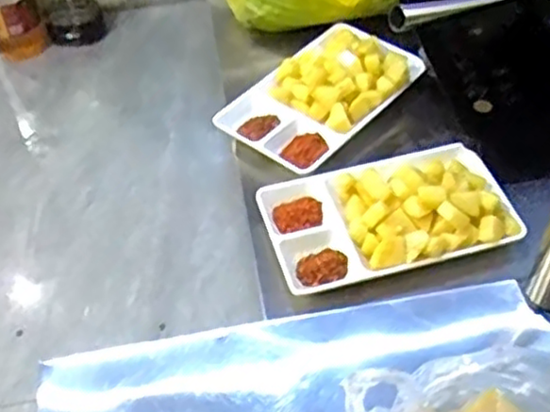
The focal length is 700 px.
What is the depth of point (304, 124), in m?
0.792
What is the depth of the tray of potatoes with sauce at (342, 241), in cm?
69.4
